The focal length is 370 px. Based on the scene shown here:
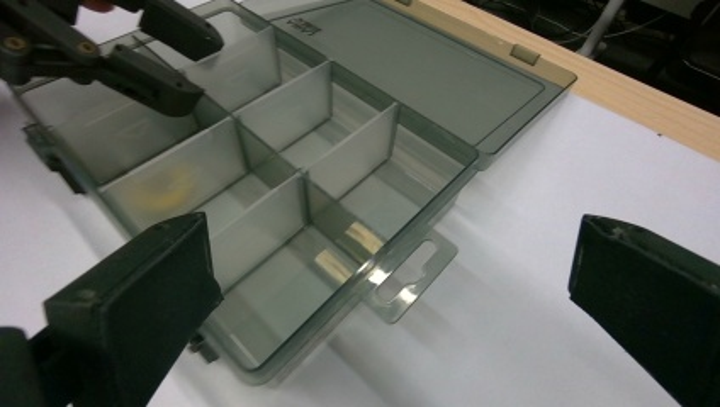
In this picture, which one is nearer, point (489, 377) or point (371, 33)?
point (489, 377)

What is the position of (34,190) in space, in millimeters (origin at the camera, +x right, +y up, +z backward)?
(-170, 6, -192)

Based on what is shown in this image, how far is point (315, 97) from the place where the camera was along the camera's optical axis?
0.688 ft

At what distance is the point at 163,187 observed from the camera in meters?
0.165

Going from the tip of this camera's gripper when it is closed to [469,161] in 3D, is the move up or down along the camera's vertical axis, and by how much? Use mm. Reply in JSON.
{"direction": "up", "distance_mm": 26}

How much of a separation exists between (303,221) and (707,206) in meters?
0.224

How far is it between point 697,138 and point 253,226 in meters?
0.328

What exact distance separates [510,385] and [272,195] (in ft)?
0.407

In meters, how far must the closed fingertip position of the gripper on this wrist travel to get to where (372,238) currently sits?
0.036

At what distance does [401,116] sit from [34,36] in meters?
0.155

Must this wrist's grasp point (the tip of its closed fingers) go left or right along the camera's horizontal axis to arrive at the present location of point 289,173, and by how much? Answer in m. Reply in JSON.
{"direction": "left", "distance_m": 0.040}

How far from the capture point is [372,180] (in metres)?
0.206

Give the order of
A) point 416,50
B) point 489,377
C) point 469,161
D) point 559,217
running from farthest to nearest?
point 416,50
point 559,217
point 469,161
point 489,377

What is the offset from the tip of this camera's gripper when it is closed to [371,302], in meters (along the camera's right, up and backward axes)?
(-0.005, -0.029, -0.018)

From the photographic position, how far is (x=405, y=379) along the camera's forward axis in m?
0.149

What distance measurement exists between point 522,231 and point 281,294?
0.413ft

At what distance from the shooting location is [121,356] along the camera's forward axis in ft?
0.191

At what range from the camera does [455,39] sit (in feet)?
0.936

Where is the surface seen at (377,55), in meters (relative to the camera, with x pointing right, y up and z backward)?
(0.014, 0.111, -0.277)

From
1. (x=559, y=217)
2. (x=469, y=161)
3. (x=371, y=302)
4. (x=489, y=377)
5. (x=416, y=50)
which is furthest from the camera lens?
(x=416, y=50)

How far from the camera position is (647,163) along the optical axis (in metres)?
0.222

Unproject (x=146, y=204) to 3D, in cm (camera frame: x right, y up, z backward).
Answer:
(-9.4, -0.1, -16.3)

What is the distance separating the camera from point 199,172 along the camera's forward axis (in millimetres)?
177

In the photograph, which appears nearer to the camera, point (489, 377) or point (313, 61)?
point (489, 377)

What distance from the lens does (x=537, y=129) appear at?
236mm

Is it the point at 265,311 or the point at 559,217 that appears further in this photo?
the point at 559,217

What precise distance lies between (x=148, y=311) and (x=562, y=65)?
0.367 m
